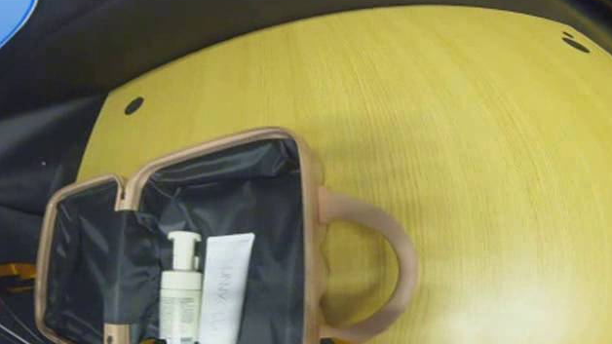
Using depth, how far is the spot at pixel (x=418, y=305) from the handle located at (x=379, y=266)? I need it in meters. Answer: My estimate is 0.059 meters.
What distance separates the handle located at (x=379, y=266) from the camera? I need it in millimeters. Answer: 263 millimeters, roughly.
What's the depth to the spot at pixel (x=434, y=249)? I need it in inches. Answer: Approximately 10.0 inches.
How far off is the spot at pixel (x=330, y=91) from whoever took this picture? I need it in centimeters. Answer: About 37.4 centimeters.
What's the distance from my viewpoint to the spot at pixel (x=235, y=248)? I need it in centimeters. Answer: That's 30.1 centimeters.
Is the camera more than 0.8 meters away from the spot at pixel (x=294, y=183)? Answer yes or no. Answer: No
